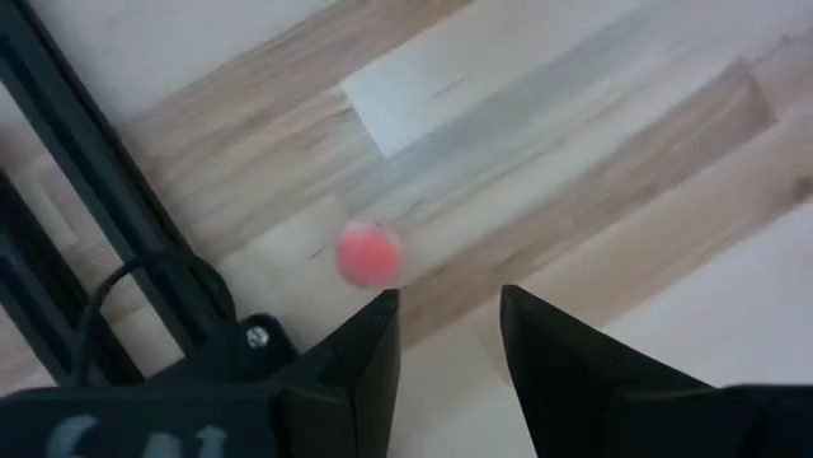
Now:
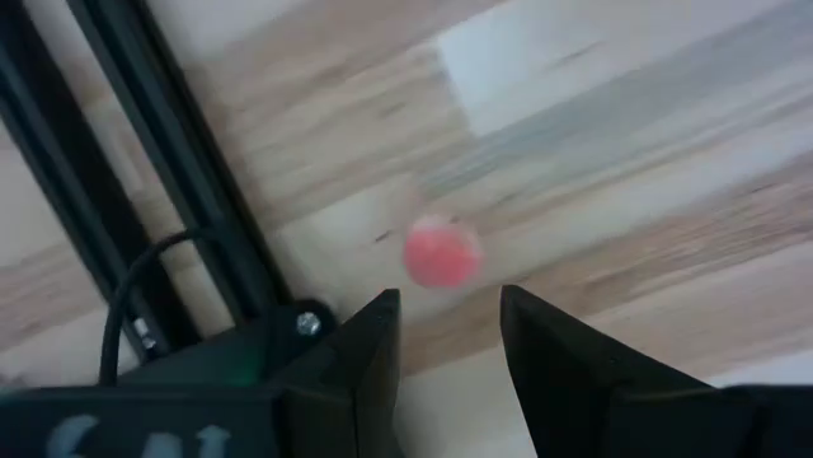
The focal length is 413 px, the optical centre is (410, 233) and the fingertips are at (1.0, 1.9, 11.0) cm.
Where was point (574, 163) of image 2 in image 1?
[466, 168]
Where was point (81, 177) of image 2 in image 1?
[11, 235]
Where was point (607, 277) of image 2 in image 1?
[509, 257]
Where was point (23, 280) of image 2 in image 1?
out of view
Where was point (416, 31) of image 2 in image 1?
[324, 79]
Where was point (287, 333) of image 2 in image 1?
[245, 347]
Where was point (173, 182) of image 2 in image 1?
[112, 227]
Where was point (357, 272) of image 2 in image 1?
[299, 286]
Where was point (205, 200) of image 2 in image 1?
[146, 240]
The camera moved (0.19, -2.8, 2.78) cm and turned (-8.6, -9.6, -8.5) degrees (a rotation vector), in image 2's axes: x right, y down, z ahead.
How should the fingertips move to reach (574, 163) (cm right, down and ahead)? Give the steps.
Match in image 1: (466, 168)
Lens distortion: small
Without the rotation = (466, 168) rotated by (8.6, 9.6, 8.5) degrees = (557, 114)
Disparity in y = 114 - 163 = -49 px
Pixels from centre = 114 - 233 = -119 px
Depth = (focal length * move down - pixels from centre * move ahead) / disparity = (413 * (-2.8) - (-119) * 2.78) / (-49) = (-1156.4 - (-330.82)) / (-49) = -825.58 / (-49) = 16.8 cm
Right of the camera = (x - centre x) * depth / focal length = (574 - 410) * 16.8 / 413 = 6.7 cm
Down from the camera = (y - centre y) * depth / focal length = (163 - 233) * 16.8 / 413 = -2.8 cm
From the fingertips = (right, down, depth) - fingertips = (6.7, -2.8, 16.8) - (1.0, 1.9, 11.0) = (5.7, -4.7, 5.8) cm
Between the fingers? no
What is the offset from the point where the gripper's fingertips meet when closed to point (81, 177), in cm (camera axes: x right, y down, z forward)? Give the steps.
Match in image 1: (11, 235)
Lens distortion: small
Without the rotation = (11, 235) rotated by (8.6, 9.6, 8.5) degrees = (129, 128)
Disparity in y = 128 - 177 = -49 px
Pixels from centre = 128 - 233 = -105 px
Depth = (focal length * move down - pixels from centre * move ahead) / disparity = (413 * (-2.8) - (-105) * 2.78) / (-49) = (-1156.4 - (-291.9)) / (-49) = -864.5 / (-49) = 17.6 cm
Right of the camera ≈ -14.2 cm
Down from the camera ≈ -2.4 cm
From the fingertips = (right, down, depth) - fingertips = (-14.2, -2.4, 17.6) - (1.0, 1.9, 11.0) = (-15.2, -4.3, 6.6) cm
Between the fingers? no
